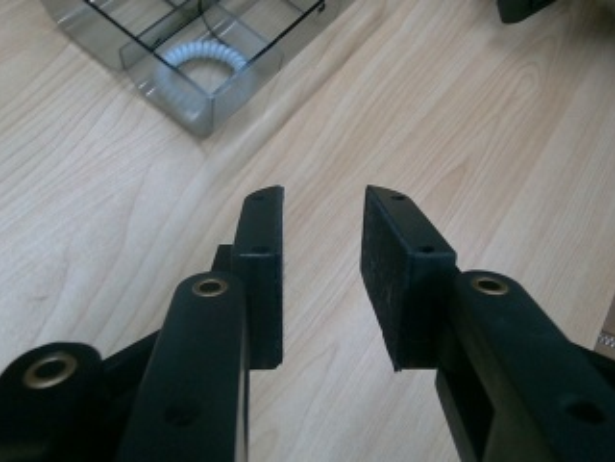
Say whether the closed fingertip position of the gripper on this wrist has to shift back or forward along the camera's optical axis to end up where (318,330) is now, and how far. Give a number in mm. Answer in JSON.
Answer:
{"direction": "forward", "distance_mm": 99}

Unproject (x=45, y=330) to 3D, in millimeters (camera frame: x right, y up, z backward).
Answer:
(-117, -44, -182)

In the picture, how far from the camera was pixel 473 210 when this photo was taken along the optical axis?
0.843ft

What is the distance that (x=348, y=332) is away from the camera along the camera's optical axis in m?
0.214

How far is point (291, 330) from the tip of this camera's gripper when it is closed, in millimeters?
108

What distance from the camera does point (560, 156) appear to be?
288 millimetres

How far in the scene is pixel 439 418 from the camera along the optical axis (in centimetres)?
21.0

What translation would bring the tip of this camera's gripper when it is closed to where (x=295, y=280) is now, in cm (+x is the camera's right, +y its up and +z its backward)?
(-1.3, -2.3, -10.4)

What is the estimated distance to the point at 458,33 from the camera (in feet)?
1.007

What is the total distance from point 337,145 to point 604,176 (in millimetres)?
192

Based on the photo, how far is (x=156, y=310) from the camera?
196 millimetres

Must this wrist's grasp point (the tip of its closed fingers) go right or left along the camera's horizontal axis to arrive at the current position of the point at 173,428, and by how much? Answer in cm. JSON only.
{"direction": "left", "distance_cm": 2.2}

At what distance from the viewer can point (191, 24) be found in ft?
0.825

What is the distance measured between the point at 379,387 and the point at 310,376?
0.117 ft

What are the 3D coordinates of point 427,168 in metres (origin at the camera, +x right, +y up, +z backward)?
(0.074, 0.039, -0.259)

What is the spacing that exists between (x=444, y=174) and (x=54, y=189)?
0.719 feet

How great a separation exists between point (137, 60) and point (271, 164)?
0.282 ft

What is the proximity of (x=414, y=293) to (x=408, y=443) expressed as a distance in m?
0.154

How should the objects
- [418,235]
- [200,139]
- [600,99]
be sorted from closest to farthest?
[418,235]
[200,139]
[600,99]

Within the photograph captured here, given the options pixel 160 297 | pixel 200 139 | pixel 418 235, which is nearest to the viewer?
pixel 418 235

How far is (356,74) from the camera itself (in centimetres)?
27.2

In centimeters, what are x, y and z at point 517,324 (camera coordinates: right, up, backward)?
(3.3, -1.5, -6.6)

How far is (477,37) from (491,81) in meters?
0.040

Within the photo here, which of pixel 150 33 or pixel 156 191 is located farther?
pixel 150 33

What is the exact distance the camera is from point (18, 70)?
22.0 cm

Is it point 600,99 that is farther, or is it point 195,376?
point 600,99

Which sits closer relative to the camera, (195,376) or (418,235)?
(195,376)
